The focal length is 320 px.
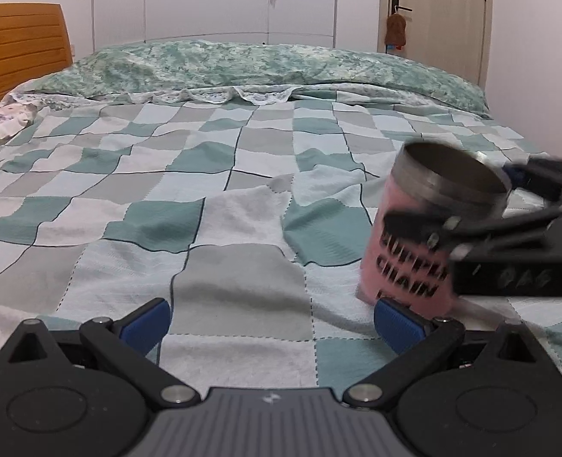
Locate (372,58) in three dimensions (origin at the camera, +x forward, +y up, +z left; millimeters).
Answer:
(941, 570, -311)

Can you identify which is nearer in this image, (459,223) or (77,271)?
(459,223)

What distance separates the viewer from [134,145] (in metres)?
0.535

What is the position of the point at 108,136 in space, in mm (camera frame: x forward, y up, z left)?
(585, 192, 362)

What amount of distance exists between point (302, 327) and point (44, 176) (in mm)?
488

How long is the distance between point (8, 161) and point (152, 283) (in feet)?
1.846

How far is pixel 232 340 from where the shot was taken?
19.5 cm

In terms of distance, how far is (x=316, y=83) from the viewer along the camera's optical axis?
2.936ft

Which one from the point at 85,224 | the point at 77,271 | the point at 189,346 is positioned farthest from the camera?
the point at 85,224

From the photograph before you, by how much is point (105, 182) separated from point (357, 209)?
344 millimetres

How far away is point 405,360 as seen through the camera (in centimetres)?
7.4

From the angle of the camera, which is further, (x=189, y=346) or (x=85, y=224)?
(x=85, y=224)

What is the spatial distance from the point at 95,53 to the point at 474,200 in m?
1.371

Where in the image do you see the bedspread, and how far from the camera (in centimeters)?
(232, 193), 32.5 centimeters

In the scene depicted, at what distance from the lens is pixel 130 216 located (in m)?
0.318

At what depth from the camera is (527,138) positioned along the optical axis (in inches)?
62.88

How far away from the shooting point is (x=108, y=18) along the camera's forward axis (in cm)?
166.3

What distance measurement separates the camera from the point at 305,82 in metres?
0.895
